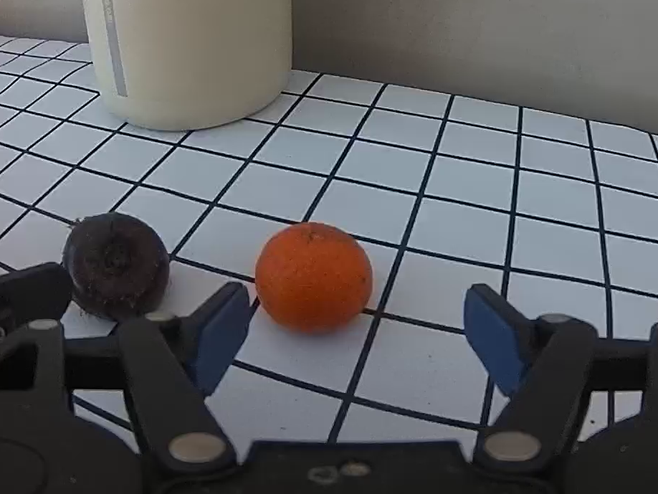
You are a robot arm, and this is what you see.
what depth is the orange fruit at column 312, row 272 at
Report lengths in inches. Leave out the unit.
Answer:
7.1
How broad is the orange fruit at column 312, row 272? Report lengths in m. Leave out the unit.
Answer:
0.041
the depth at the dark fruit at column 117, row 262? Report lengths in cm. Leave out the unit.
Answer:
18.3
